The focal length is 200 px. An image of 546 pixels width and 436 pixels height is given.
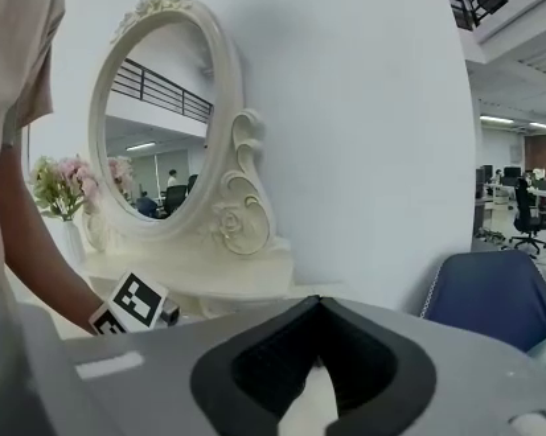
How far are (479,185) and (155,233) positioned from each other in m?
4.962

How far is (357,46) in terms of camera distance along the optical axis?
0.342 metres

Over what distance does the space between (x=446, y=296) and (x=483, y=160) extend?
180.06 inches

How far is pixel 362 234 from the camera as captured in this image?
44.2 cm

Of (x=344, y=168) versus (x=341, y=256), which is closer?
(x=344, y=168)

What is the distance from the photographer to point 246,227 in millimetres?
441

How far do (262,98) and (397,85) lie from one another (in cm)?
32.0

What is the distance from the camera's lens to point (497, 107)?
202.3 centimetres

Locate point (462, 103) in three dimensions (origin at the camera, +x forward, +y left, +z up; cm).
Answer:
(32.2, -47.8, 30.2)

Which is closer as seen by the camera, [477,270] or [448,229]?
[477,270]

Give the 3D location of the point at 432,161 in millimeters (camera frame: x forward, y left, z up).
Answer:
(375, -385, 137)

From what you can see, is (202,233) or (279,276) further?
(202,233)

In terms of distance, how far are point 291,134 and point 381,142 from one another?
0.678 ft

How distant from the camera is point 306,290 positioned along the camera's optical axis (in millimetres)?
486

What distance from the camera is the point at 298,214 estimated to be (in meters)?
0.452

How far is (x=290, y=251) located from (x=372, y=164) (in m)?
0.275

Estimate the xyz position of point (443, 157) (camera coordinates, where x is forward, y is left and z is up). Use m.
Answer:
(0.367, -0.417, 0.149)

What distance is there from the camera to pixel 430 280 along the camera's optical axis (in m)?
0.444

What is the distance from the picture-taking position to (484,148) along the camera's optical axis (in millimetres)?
2470

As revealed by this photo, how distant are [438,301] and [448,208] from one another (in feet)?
0.807

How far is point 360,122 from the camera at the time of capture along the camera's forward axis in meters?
0.384
